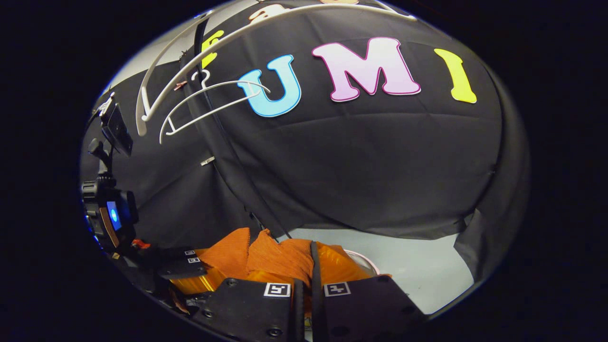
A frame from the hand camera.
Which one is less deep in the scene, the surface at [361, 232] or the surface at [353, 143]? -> the surface at [353, 143]
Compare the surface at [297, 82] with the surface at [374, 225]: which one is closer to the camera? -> the surface at [297, 82]
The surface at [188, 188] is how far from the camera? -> roughly 82.0 cm
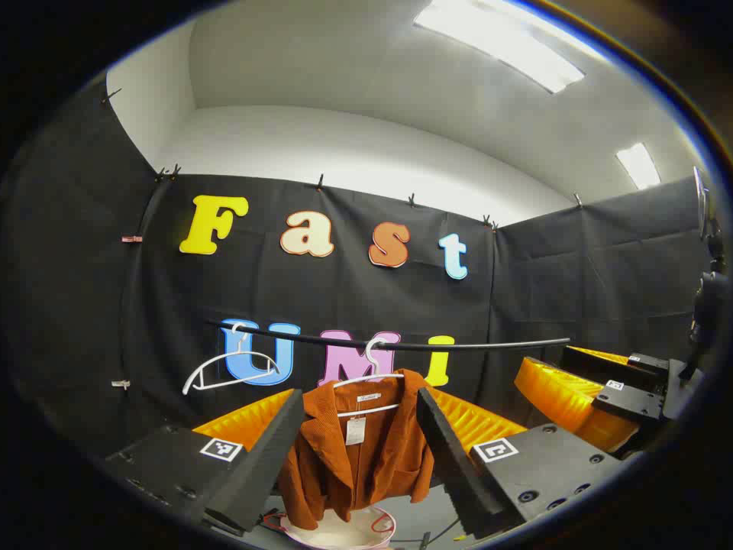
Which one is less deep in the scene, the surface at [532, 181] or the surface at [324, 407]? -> the surface at [324, 407]
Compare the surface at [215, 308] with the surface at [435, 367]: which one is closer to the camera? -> the surface at [215, 308]
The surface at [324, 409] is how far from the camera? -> roughly 39.0 cm
